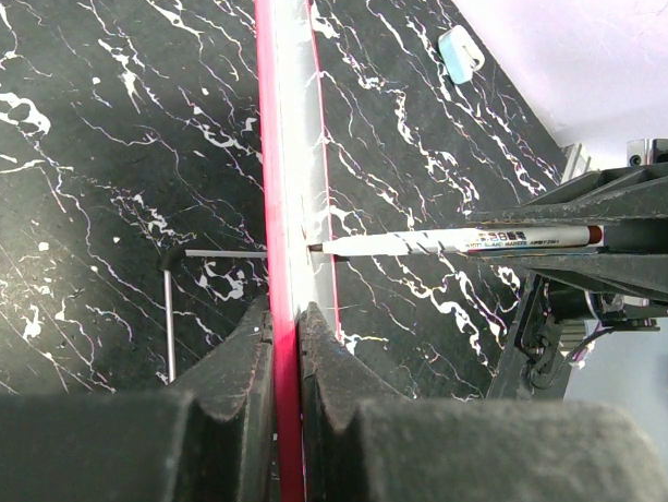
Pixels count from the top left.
**Question:** Who's closer to the camera, the spot at (657, 234) or the spot at (187, 163)?
Options: the spot at (657, 234) | the spot at (187, 163)
**Answer:** the spot at (657, 234)

**Question:** Find the real distance, not the image one, between the spot at (121, 74) and the spot at (657, 234).
Options: 36.5 cm | 131.7 cm | 69.4 cm
**Answer:** 36.5 cm

**Question:** Please estimate how far the spot at (187, 163) lies from the spot at (512, 13).
Options: 52.3 cm | 24.5 cm
**Answer:** 52.3 cm

**Question:** Quick one: depth of the spot at (512, 13)?
Options: 66.1 cm | 139.4 cm
**Answer:** 66.1 cm

**Question:** Let me know the depth of the spot at (49, 369).
Options: 44.0 cm | 65.7 cm | 19.8 cm | 29.5 cm
**Answer:** 29.5 cm

**Question:** If I'm looking through this camera, how far away is the spot at (121, 74)?
Options: 22.6 cm | 57.3 cm | 36.0 cm
**Answer:** 36.0 cm

**Question:** If you stretched a string from the spot at (113, 383) straight to the spot at (49, 369), how long would it be?
Options: 1.0 cm | 4.3 cm | 2.1 cm | 8.8 cm
**Answer:** 4.3 cm

